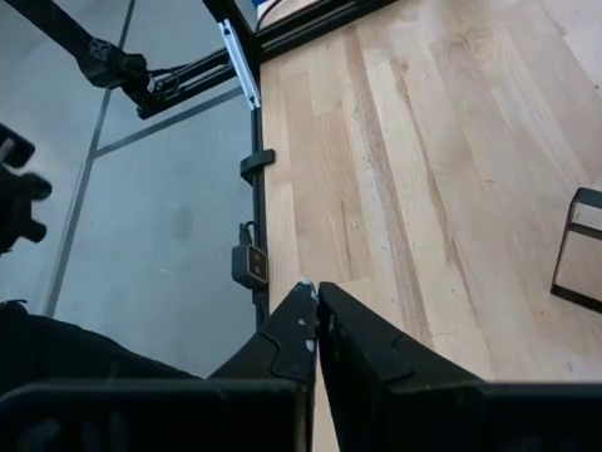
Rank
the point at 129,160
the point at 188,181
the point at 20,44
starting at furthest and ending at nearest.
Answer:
the point at 20,44 → the point at 129,160 → the point at 188,181

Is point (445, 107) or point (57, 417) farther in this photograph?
point (445, 107)

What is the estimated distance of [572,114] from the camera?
0.47 m

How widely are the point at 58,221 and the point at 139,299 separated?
1.06m

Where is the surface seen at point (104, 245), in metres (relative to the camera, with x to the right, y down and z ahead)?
(-1.084, 0.107, 2.158)

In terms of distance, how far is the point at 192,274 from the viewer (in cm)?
180.5

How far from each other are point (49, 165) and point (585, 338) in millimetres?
3293

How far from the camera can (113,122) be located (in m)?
2.75

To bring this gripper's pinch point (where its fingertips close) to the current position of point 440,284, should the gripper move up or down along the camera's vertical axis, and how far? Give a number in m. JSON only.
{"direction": "down", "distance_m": 0.043}

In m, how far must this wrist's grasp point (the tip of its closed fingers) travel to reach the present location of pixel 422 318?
0.36

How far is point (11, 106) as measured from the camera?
11.678 ft

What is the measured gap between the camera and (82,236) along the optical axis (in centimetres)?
228.2

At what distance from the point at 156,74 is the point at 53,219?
2122 millimetres

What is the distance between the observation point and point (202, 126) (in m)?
2.30

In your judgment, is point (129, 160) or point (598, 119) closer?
point (598, 119)

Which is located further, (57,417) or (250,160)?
(250,160)

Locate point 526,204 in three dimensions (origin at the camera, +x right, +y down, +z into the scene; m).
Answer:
(0.239, -0.023, 0.448)

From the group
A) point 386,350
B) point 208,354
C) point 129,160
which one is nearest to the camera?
point 386,350

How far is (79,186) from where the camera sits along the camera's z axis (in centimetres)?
255.1

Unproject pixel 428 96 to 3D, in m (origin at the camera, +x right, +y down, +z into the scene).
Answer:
(0.173, -0.178, 0.568)

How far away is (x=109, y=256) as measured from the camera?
209.8 centimetres

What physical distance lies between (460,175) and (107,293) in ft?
6.32

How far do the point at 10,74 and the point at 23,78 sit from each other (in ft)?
0.96

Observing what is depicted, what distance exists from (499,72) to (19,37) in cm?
528.5

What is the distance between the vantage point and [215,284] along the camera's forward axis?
1.73 meters

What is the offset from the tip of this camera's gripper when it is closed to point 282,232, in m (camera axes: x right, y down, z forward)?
(-0.029, -0.010, 0.456)

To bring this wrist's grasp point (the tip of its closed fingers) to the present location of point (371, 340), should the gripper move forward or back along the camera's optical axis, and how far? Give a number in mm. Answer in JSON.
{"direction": "back", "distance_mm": 39}
